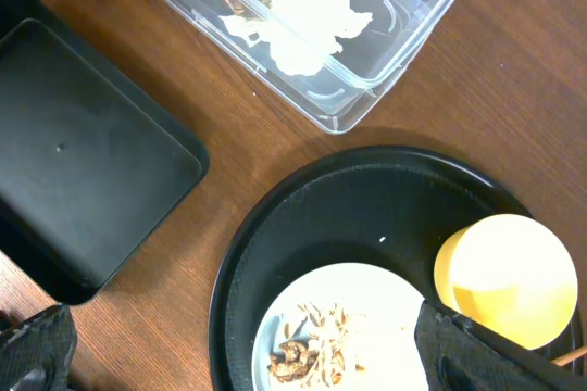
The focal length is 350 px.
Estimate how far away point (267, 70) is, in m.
0.373
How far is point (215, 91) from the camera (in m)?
0.372
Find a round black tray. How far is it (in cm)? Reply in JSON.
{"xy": [372, 205], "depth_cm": 36.5}
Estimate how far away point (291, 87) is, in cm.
37.3
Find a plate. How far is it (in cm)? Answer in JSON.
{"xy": [358, 286], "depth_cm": 34.5}
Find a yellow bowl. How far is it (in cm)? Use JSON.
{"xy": [504, 273], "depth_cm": 35.3}
